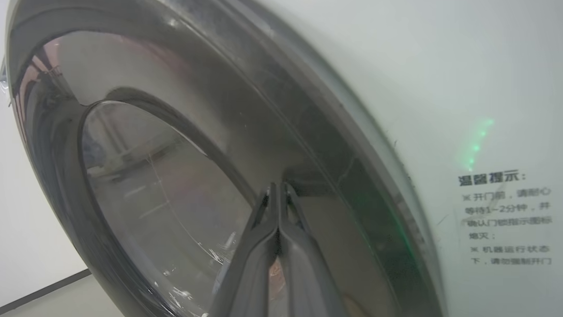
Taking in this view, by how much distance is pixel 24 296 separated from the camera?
48.38 inches

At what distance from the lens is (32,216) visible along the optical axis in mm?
1200

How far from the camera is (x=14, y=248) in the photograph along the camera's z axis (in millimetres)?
1194

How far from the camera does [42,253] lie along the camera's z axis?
4.077 feet
